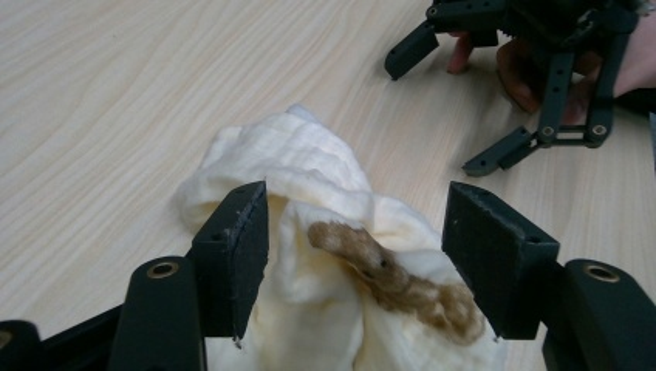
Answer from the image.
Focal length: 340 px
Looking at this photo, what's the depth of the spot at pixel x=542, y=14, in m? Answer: Around 0.185 metres.
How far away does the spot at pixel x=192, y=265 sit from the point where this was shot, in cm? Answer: About 6.7 centimetres.
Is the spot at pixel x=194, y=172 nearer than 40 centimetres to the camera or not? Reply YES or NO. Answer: YES
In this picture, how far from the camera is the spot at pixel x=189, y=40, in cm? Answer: Its depth is about 24.3 centimetres.
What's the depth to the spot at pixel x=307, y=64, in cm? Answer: The camera is 24.9 centimetres from the spot at pixel x=307, y=64.
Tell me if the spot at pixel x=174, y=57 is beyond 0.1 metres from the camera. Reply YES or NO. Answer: YES
